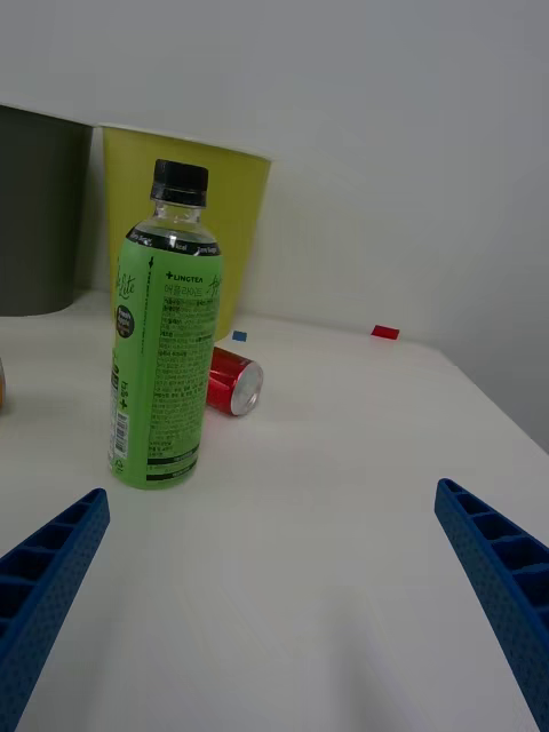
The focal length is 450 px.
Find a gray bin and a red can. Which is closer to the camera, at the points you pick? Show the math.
Gray bin: at (39, 212), depth ≈ 49.8 cm
Red can: at (236, 380), depth ≈ 39.5 cm
Comparison: 39.5 < 49.8
Closer to the camera: red can
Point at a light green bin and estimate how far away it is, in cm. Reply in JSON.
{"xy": [236, 216], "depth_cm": 51.1}
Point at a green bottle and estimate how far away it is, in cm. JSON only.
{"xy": [166, 344], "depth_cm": 26.0}
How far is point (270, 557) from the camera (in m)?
0.27
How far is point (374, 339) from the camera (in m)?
0.73
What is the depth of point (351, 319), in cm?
73.5
